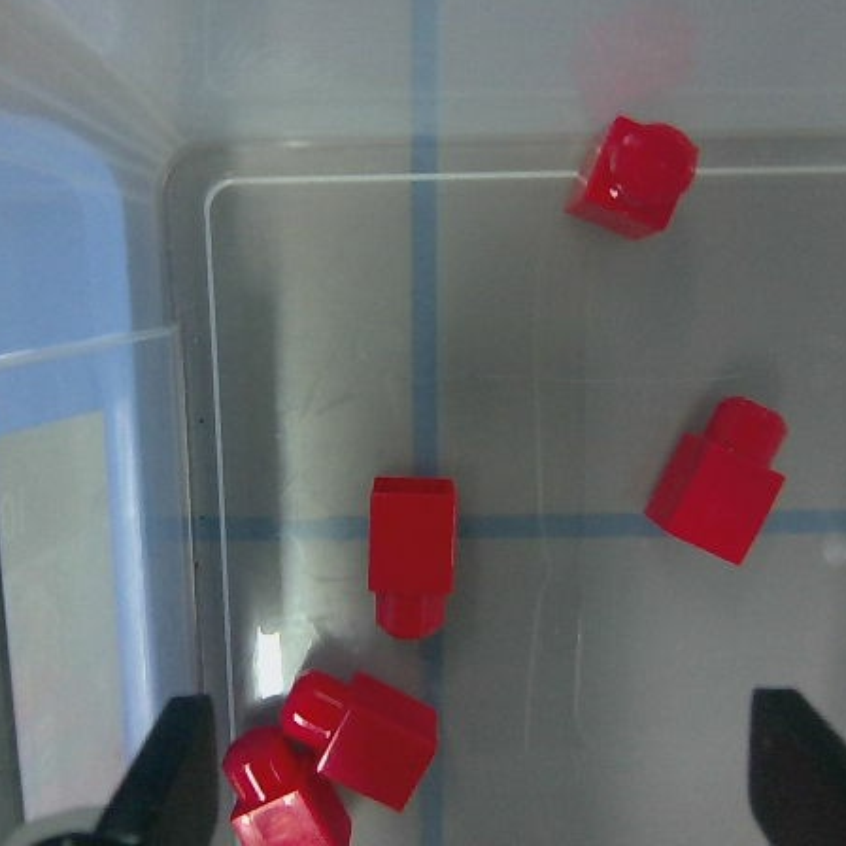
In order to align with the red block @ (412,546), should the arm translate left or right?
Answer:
left
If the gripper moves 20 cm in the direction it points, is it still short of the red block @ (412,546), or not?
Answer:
no
